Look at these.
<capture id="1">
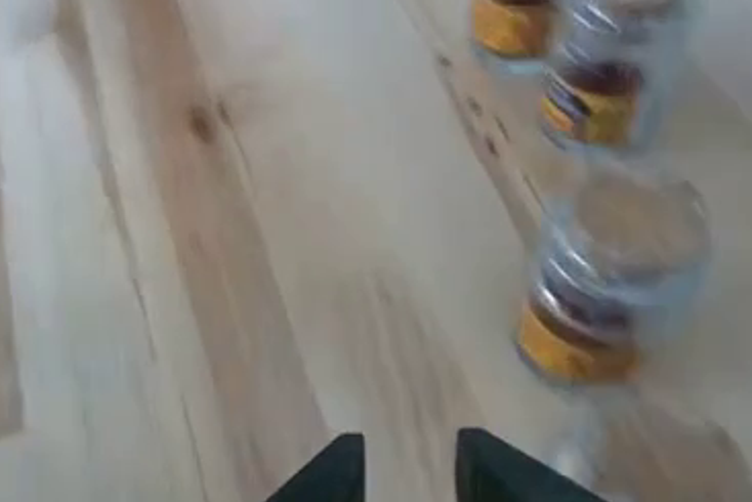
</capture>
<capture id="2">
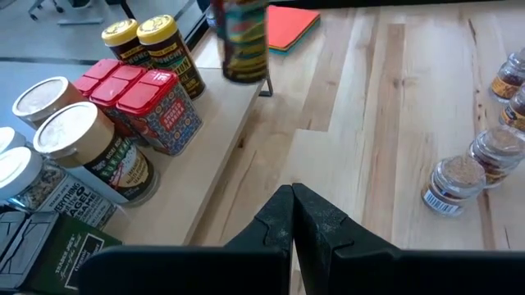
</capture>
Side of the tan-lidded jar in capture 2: left.
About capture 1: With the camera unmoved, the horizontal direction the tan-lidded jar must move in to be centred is left.
